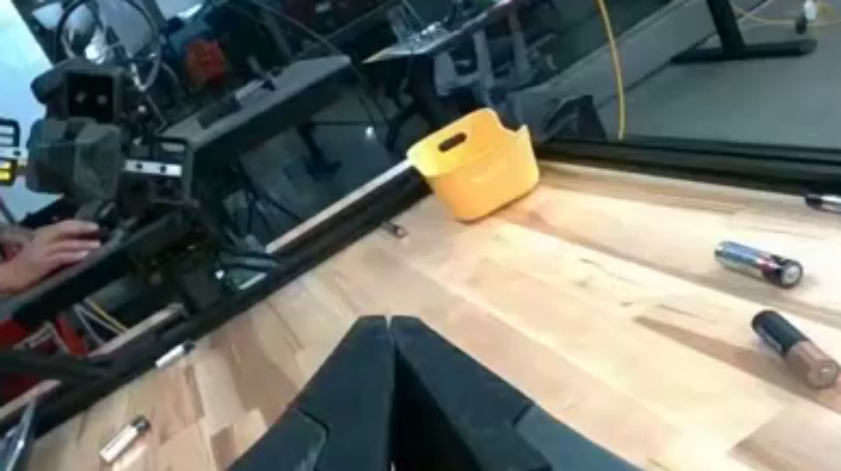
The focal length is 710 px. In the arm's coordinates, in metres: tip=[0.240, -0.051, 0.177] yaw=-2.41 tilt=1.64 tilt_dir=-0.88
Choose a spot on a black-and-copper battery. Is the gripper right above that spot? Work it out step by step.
Black-and-copper battery: at (740, 258)
Where the gripper would land: below the picture
Error right in the picture ≈ 0.159 m
Error up in the picture ≈ 0.279 m
Picture right, in the arm's axes = (cos(yaw), sin(yaw)) = (cos(-2.41), sin(-2.41)) = (-0.744, -0.668)
Picture up, in the arm's axes = (-sin(yaw), cos(yaw)) = (0.668, -0.744)
Move = error right × picture right + error up × picture up = 0.159 × (-0.744, -0.668) + 0.279 × (0.668, -0.744) = (0.068, -0.314) m
New position = tip + move = (0.240, -0.051) + (0.068, -0.314) = (0.308, -0.365) m
Length of the move = √(0.068² + (-0.314)²) = 0.321 m
Lined up (within 0.02 m)? 0.321 ≥ 0.02, so no
